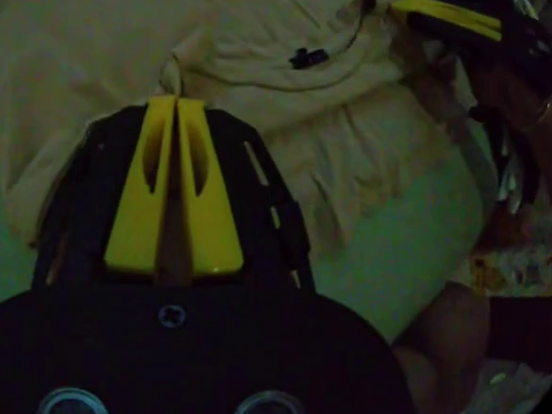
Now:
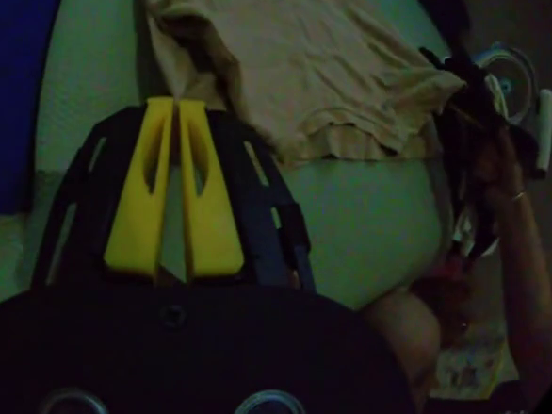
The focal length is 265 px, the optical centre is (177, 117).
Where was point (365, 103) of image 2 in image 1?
[379, 110]
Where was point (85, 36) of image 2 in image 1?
out of view
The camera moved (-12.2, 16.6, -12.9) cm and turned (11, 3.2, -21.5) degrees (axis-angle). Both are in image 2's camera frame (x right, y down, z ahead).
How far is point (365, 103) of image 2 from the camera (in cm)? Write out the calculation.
Match in image 1: (379, 110)
Lens distortion: too large to triangulate
Depth ≈ 41.6 cm
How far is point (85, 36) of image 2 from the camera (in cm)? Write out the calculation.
Match in image 1: out of view, so can't triangulate
Depth ≈ 29.3 cm
